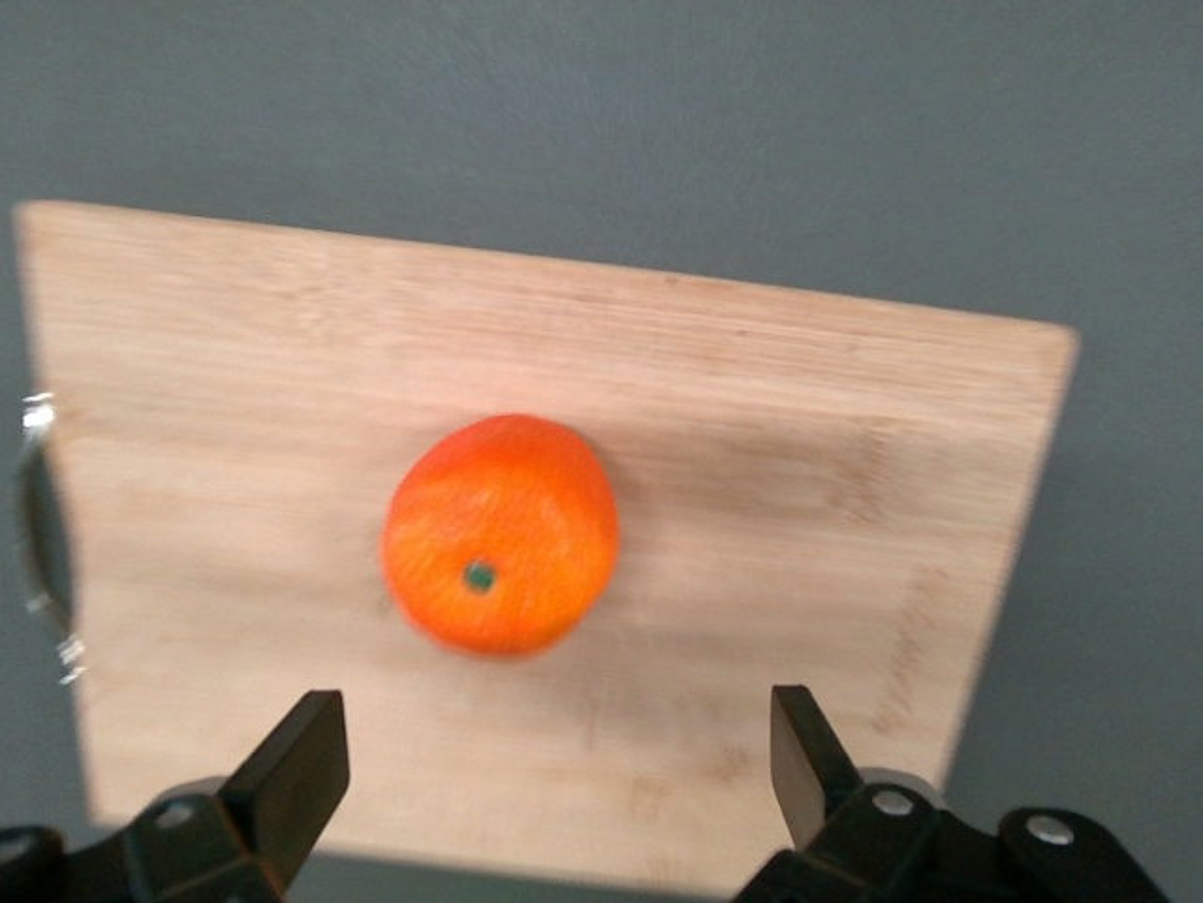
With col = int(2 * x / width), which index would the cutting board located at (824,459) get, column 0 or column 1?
Column 1
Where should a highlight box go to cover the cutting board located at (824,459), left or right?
Right
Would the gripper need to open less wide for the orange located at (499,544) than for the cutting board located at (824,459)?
Yes
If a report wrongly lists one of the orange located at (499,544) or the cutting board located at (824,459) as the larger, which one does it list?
The orange
